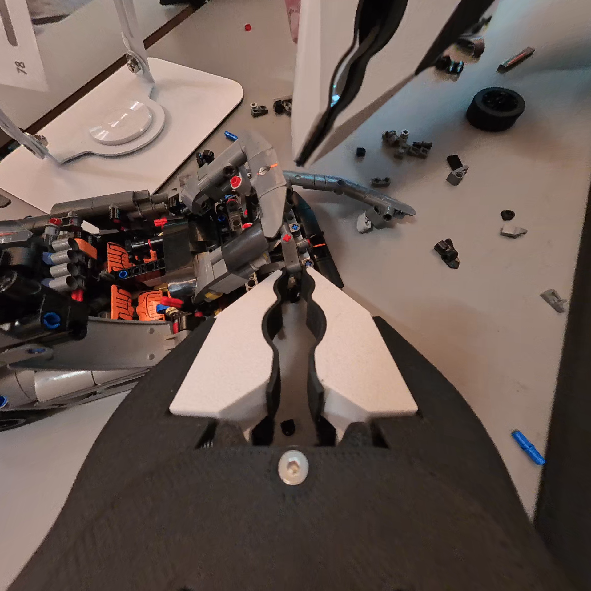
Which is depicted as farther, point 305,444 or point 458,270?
point 458,270

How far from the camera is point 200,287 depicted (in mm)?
126

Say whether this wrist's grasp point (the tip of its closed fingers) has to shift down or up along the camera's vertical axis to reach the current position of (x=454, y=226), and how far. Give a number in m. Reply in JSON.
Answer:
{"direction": "up", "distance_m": 0.038}

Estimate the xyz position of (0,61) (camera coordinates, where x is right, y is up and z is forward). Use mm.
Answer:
(-105, 83, 88)

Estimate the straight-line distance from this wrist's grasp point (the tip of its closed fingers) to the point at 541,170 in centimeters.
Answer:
23.4

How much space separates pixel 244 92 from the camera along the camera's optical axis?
273 millimetres

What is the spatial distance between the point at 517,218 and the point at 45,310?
0.927ft

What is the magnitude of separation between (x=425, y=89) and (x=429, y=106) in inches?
1.14

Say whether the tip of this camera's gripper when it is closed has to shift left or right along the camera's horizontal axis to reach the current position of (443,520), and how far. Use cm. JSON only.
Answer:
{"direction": "right", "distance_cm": 2.5}

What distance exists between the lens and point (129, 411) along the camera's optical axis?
63mm

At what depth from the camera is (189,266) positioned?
136 mm

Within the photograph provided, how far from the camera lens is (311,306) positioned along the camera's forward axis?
102mm

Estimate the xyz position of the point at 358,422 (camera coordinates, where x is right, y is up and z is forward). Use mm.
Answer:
(15, -31, 60)

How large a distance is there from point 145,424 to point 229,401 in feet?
0.066

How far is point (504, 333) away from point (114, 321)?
0.226 meters

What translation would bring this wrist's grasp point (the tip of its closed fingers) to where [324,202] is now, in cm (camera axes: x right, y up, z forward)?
(2.4, 6.3, 5.8)

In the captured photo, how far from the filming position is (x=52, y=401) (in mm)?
123

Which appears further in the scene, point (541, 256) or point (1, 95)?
point (1, 95)

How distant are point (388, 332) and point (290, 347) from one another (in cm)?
8.9

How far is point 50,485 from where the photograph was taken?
0.468ft

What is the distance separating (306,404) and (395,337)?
3.49 inches

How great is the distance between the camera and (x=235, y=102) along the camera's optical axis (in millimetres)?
262

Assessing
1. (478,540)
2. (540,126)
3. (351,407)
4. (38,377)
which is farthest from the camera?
(540,126)

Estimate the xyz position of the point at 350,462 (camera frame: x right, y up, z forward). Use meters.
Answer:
(0.011, -0.034, 0.050)

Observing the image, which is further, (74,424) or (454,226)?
(454,226)

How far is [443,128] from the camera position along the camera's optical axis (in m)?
0.236

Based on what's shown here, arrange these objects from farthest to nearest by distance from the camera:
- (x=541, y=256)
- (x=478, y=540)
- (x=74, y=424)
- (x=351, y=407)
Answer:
(x=541, y=256) > (x=74, y=424) > (x=351, y=407) > (x=478, y=540)
